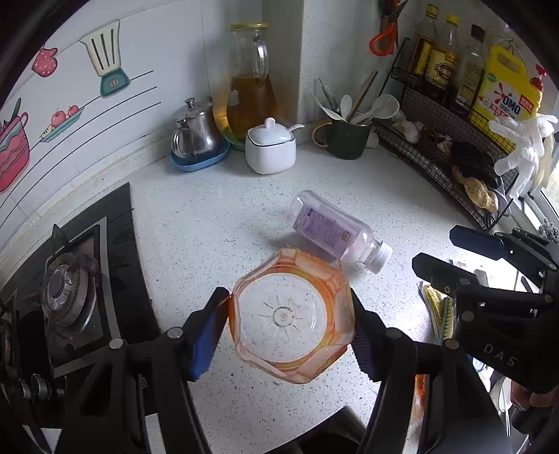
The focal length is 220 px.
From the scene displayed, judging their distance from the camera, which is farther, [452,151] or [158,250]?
[452,151]

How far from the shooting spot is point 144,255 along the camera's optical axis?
27.7cm

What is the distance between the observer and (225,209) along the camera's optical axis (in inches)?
13.04

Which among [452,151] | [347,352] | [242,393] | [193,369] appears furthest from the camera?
[452,151]

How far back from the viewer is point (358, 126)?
1.147ft

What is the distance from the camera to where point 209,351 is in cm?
7.9

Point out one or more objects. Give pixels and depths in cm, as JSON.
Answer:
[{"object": "orange bottle", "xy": [291, 314], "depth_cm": 8.3}, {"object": "counter", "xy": [209, 223], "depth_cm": 31.4}]

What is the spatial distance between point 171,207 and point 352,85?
0.45 metres

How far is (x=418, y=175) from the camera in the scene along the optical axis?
40.8 cm

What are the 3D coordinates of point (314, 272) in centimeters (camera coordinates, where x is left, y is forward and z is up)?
(-1.4, 9.0, -1.6)

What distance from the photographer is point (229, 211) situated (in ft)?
1.08

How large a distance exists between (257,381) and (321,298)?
175 mm

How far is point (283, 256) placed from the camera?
0.305 feet

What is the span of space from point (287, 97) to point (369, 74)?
200 mm

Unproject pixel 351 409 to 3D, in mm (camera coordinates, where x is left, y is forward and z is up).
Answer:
(-78, 170, -195)

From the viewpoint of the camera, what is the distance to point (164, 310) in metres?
0.23

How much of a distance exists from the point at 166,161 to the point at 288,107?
29.5 cm

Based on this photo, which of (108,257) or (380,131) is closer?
(108,257)
